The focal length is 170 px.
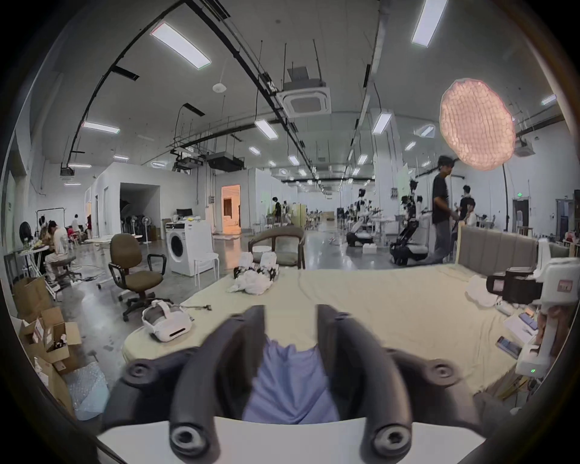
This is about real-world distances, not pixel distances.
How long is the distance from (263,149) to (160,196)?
5.246 m

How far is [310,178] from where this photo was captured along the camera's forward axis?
8.228m

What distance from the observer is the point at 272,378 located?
0.351m

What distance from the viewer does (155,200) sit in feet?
18.727

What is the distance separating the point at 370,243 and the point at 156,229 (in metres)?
7.830

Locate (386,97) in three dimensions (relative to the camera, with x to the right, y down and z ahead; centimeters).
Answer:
(340.5, -480.9, 418.4)

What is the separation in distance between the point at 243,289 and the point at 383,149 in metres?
6.941

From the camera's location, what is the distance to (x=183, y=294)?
176.6 centimetres

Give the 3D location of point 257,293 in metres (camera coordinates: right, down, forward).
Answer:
(-0.187, 0.349, 0.922)

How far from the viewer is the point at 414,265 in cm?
244.3

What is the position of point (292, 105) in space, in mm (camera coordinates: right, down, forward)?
(41, -2722, 3038)

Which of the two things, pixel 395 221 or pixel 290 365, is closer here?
pixel 290 365

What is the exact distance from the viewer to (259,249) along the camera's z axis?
7.381ft

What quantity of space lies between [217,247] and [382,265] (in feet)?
14.789

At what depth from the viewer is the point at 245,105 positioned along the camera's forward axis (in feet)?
16.721

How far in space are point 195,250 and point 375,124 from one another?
208.70 inches

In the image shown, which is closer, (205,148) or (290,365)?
(290,365)

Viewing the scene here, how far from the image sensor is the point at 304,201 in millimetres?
8162

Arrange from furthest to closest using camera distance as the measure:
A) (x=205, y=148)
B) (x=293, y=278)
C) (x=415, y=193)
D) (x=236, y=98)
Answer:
(x=205, y=148), (x=236, y=98), (x=415, y=193), (x=293, y=278)

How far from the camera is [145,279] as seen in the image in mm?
1230

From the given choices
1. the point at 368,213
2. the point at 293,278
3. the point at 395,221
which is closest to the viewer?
the point at 293,278

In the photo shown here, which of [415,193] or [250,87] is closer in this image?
[415,193]

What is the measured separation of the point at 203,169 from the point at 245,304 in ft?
26.481
